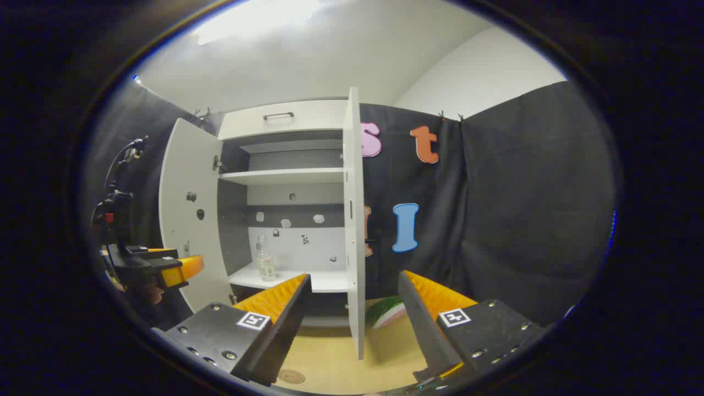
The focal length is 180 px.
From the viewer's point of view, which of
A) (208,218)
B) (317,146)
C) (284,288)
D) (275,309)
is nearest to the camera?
(275,309)

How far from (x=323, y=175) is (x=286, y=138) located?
0.728 ft

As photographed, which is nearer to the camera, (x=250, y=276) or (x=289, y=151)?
(x=250, y=276)

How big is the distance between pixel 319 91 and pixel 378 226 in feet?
7.165

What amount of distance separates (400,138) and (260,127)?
2.457 feet

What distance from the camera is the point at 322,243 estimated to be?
0.815 meters

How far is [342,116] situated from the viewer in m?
0.549

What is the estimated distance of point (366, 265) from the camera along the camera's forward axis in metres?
0.920

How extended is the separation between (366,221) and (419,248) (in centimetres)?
37.6

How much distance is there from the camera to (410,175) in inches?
36.64

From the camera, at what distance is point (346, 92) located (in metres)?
2.008

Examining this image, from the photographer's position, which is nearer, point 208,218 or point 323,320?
point 208,218

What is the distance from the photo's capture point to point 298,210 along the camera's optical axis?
80.4 cm

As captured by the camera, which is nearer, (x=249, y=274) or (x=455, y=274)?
(x=249, y=274)

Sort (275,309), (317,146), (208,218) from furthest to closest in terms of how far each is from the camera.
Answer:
(317,146) > (208,218) > (275,309)

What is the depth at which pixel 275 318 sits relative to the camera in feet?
0.238

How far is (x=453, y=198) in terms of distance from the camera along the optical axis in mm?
959

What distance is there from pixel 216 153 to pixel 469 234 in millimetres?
1380

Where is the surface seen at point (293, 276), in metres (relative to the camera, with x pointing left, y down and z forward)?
(0.260, 0.370, 0.675)

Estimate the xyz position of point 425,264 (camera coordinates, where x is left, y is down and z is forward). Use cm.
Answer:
(-44.2, 43.3, 94.7)

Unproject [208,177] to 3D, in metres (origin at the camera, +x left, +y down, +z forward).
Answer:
(0.482, -0.092, 0.437)

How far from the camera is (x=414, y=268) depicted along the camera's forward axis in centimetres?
94.1

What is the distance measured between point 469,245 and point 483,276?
0.854 feet
